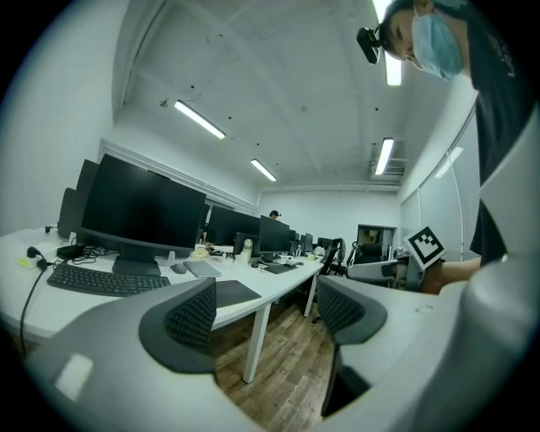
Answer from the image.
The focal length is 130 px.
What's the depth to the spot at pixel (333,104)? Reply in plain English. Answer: The range from the camera to the spot at pixel (333,104) is 75.6 inches.
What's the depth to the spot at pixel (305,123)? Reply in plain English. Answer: The range from the camera to the spot at pixel (305,123) is 100.1 inches.
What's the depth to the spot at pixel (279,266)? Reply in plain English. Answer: The range from the camera to the spot at pixel (279,266) is 44.5 inches.
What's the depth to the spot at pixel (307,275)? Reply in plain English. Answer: The range from the camera to the spot at pixel (307,275) is 39.6 inches.
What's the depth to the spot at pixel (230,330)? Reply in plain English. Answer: The range from the camera to the spot at pixel (230,330) is 39.6 inches.
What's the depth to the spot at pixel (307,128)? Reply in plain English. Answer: The range from the camera to the spot at pixel (307,128) is 105.3 inches.
